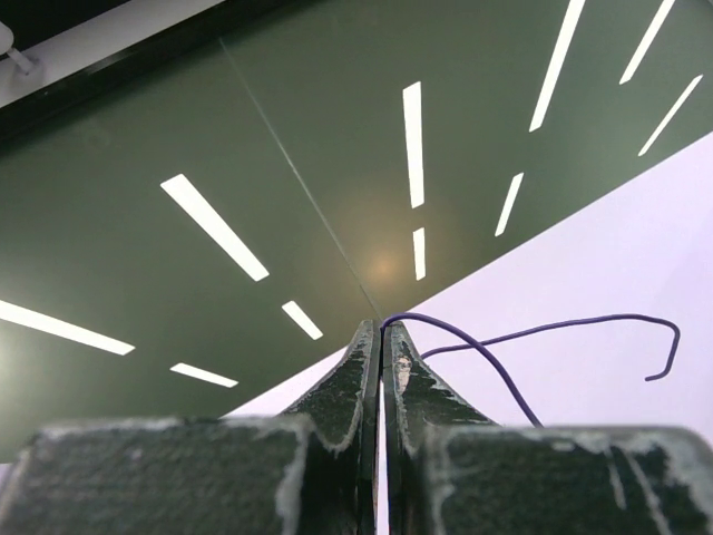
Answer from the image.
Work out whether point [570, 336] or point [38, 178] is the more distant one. point [38, 178]
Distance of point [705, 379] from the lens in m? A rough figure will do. 0.7
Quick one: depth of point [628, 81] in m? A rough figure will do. 1.5
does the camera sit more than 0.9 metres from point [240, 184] Yes
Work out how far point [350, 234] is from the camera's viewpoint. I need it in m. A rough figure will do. 1.6
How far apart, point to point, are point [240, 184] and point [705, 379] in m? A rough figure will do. 1.2
